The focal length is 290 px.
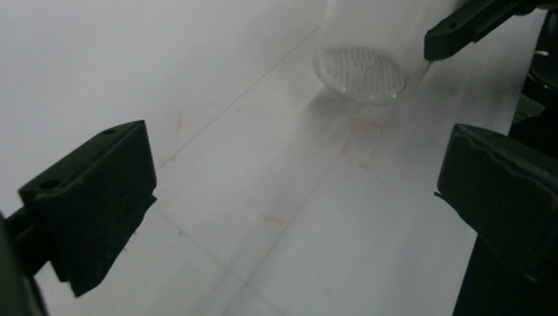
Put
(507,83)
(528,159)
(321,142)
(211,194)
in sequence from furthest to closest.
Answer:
(507,83) → (321,142) → (211,194) → (528,159)

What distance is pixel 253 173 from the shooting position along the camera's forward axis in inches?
7.90

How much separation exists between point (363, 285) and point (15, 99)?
0.275 m

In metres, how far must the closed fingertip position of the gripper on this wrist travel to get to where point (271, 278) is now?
0.096

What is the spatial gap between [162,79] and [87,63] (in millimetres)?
64

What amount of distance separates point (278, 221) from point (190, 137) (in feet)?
0.291

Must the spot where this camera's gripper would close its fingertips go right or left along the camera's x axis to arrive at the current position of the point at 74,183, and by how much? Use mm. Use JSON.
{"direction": "left", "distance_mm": 45}

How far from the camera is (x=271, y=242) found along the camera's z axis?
7.00 inches

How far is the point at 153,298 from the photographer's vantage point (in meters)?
0.155

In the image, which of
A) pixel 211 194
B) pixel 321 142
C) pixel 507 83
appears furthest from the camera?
pixel 507 83

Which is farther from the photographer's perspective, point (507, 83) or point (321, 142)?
point (507, 83)

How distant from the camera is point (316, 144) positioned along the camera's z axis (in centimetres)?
21.9

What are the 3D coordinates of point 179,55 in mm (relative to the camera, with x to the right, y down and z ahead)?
(-87, -90, 250)

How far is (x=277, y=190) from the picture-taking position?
0.196 m

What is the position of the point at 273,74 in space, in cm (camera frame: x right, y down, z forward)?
(-0.5, -7.3, 25.0)

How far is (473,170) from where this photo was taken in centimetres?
7.4

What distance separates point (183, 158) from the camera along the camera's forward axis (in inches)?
7.85

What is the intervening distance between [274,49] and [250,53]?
0.023 m

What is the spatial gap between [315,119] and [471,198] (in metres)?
0.163

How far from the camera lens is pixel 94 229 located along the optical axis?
6.1 centimetres

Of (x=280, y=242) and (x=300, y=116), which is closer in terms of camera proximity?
(x=280, y=242)

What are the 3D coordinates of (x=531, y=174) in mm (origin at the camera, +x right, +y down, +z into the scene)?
(53, 3, 60)

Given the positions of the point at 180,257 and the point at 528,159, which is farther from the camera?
the point at 180,257

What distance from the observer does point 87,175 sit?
5.9cm

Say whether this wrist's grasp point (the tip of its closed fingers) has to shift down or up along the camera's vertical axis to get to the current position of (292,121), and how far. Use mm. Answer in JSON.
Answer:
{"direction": "up", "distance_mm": 24}

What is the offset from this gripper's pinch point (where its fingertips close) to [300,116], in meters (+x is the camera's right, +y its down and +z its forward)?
(0.013, -0.029, 0.123)
